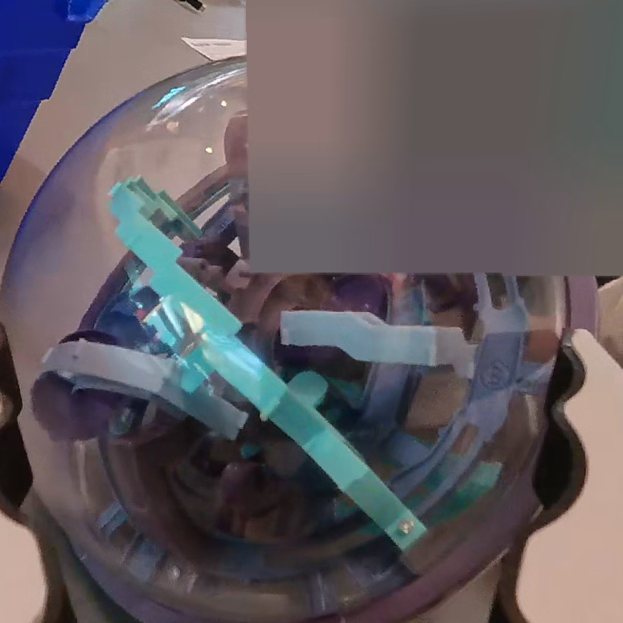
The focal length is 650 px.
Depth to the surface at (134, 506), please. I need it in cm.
13.3 cm from the camera.
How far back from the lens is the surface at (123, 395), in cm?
It's roughly 13.0 cm from the lens.
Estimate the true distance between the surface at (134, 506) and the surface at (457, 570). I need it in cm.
Close to 6.9 cm.
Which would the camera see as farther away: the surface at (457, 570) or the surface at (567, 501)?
I'd go with the surface at (457, 570).
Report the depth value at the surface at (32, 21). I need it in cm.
Looks like 25.0 cm.
